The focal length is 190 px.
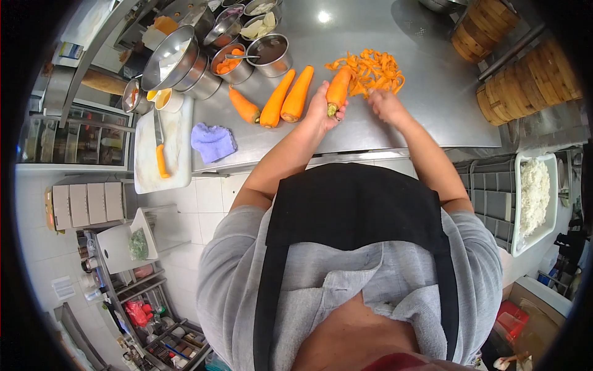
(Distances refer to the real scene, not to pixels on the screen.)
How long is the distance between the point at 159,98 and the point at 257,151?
0.471 metres

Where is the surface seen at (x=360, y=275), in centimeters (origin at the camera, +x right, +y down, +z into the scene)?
(4.4, 7.1, 13.7)

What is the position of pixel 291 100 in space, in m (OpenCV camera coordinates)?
(-0.036, -0.214, 0.434)

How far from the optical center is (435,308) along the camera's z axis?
0.106m

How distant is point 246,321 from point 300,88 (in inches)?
19.07

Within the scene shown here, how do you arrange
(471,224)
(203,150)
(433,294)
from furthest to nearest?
1. (203,150)
2. (471,224)
3. (433,294)

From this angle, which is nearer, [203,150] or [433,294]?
[433,294]

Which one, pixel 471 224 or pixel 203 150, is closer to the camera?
pixel 471 224

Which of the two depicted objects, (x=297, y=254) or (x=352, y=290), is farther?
(x=297, y=254)

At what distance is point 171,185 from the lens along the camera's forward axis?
54.0cm

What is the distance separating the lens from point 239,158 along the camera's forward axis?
510mm

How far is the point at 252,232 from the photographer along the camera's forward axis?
0.219 meters

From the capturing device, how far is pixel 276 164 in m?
0.360

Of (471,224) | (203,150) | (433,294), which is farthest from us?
(203,150)

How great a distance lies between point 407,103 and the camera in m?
0.430

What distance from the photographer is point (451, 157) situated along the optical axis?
762 millimetres

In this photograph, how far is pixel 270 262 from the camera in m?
0.168

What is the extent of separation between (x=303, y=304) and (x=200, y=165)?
0.562m

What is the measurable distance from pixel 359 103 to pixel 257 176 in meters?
0.334

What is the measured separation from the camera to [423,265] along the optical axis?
5.86 inches

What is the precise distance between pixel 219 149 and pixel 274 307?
475 mm

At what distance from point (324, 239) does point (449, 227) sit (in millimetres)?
153

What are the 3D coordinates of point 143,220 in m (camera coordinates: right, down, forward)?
(-1.318, 0.273, 1.088)
